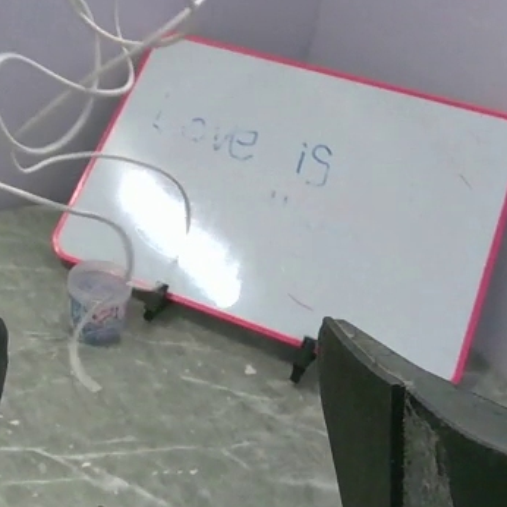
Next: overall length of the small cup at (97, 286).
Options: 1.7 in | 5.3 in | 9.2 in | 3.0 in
3.0 in
